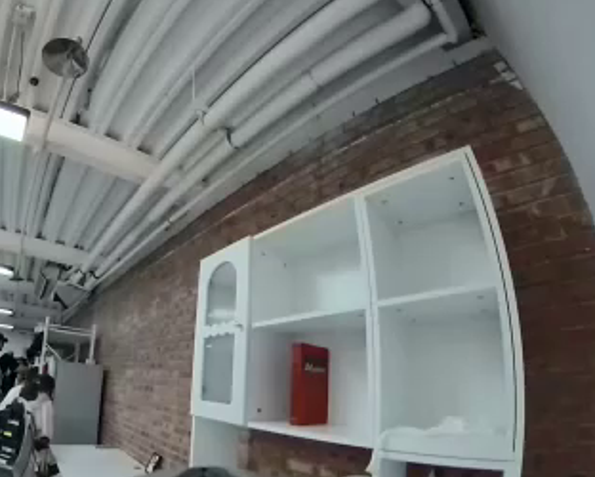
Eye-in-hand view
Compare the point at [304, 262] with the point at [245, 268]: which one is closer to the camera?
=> point at [245, 268]
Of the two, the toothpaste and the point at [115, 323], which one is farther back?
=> can't see any toothpaste
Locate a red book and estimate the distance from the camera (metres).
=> [306, 384], 0.80 metres
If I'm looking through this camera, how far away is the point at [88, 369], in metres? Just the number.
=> 2.06
